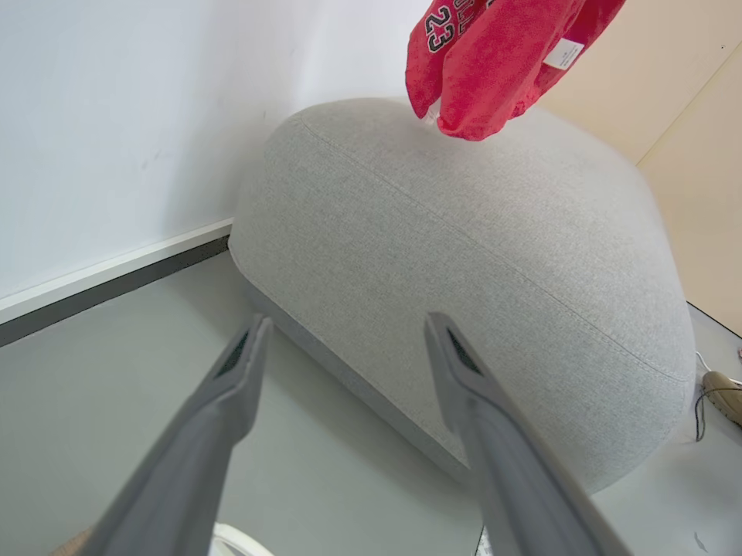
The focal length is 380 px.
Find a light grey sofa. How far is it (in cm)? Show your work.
Location: (461, 255)
Edges: (297, 113), (674, 433)
Size in pixels = sqrt((674 - 297)**2 + (433 - 113)**2) = 494 px
True size ~ 52.8 cm
Depth = focal length * true size / size in pixels = 380 * 52.8 / 494 = 40.6 cm
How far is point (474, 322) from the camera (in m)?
0.38
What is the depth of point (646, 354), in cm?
34.9
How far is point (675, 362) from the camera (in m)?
0.36
